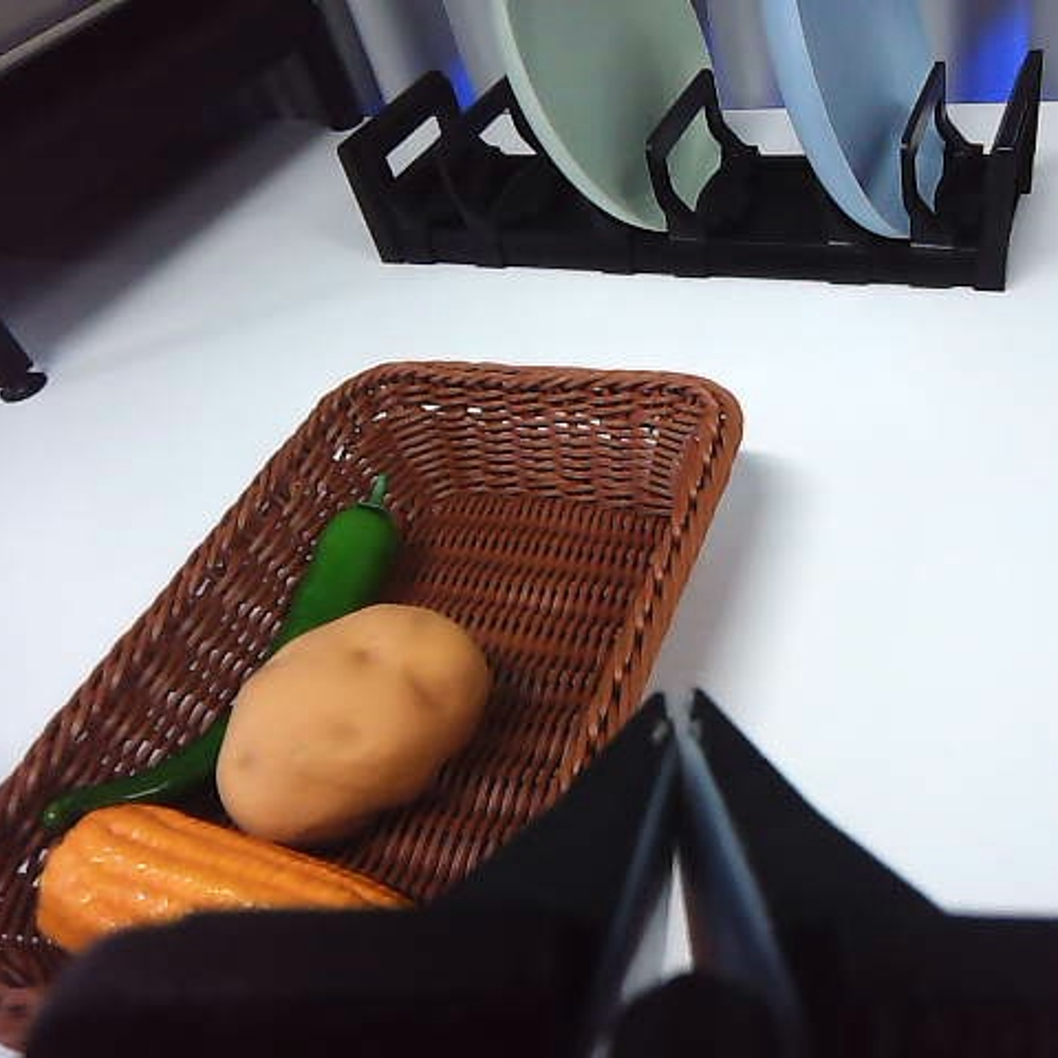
[INFO] gripper opening for the smooth tan potato (cm): 6.3
[INFO] the brown wicker basket-the smooth tan potato closer to camera: smooth tan potato
